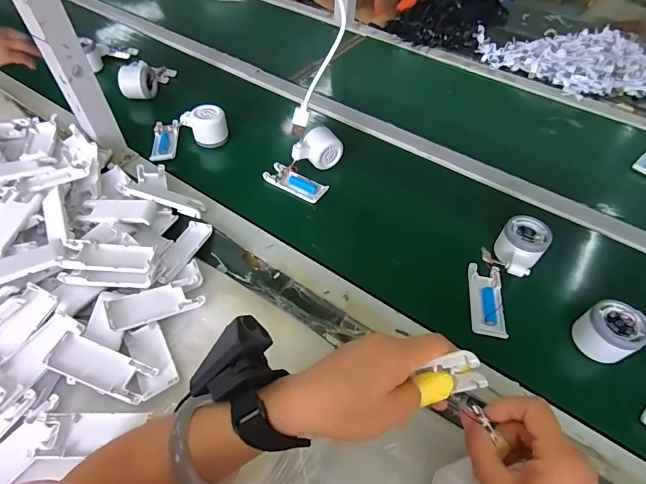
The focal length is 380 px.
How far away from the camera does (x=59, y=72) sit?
52.4 centimetres

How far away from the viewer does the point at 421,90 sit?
86.6cm

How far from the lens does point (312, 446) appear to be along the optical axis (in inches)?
14.82

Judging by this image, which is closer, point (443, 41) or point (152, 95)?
point (152, 95)

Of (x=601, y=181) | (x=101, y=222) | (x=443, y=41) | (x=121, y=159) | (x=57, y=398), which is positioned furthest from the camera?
(x=443, y=41)

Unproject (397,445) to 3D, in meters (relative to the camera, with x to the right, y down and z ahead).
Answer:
(0.070, 0.193, 0.364)

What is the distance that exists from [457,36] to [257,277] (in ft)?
2.685

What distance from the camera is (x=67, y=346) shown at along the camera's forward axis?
399 mm

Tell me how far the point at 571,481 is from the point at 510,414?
5.4cm

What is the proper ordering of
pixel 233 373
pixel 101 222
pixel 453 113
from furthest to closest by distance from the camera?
pixel 453 113 → pixel 101 222 → pixel 233 373

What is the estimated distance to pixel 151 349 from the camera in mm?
430

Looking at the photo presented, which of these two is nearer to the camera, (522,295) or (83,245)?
(83,245)

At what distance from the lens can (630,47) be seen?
0.859m

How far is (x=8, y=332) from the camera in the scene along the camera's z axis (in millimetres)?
411

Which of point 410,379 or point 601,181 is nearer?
point 410,379

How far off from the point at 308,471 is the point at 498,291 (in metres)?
0.317

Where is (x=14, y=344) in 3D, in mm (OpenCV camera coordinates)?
(-332, 110, 412)

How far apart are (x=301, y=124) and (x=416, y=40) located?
74.5 cm

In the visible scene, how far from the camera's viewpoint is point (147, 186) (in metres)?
0.573

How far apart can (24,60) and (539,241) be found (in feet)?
2.952

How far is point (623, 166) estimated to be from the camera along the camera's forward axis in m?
0.679

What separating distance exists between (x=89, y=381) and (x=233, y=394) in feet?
0.736

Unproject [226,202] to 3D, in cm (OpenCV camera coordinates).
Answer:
(-18.1, -7.4, 72.2)
